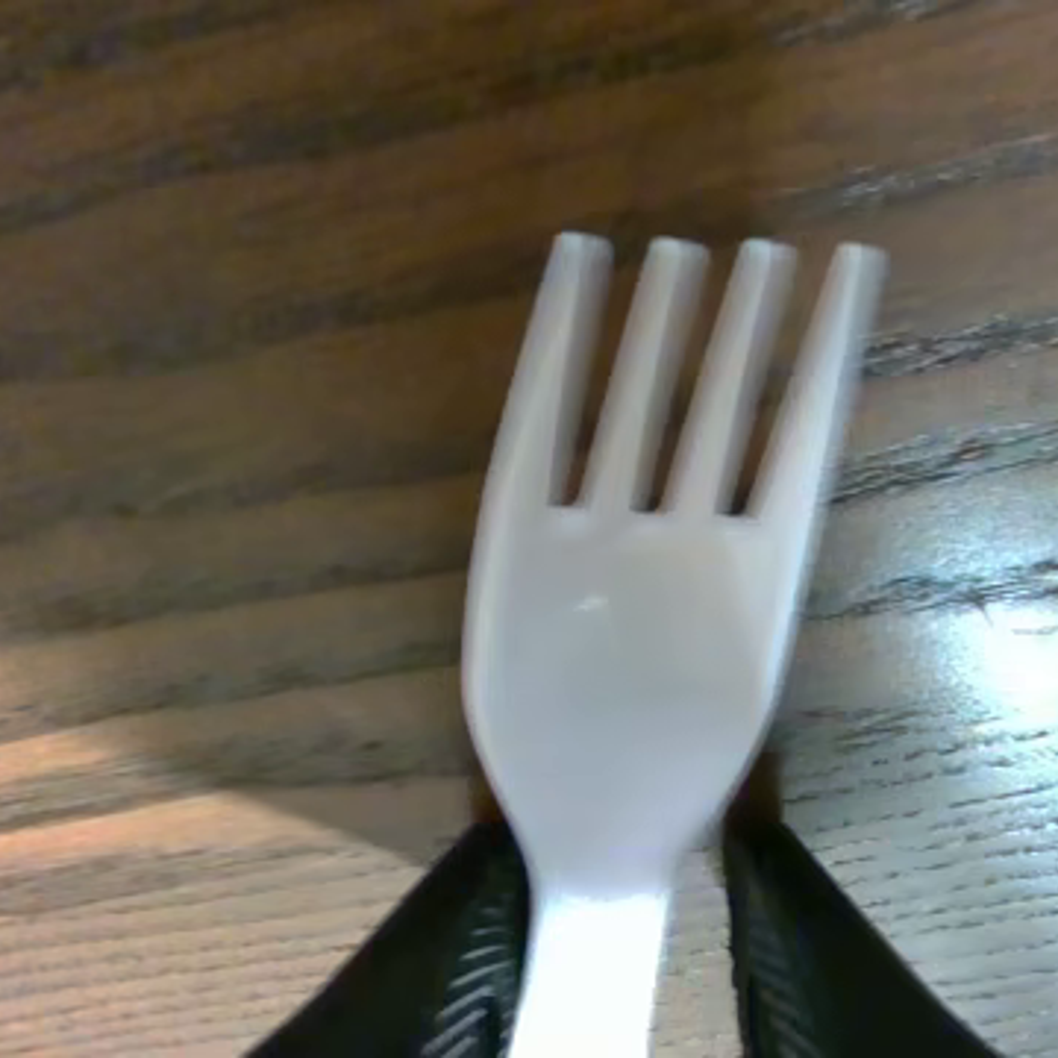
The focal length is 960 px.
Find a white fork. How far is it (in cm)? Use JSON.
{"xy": [630, 603], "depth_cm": 7.6}
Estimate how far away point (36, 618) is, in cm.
8.3
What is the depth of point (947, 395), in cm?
7.2
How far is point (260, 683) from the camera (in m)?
0.09
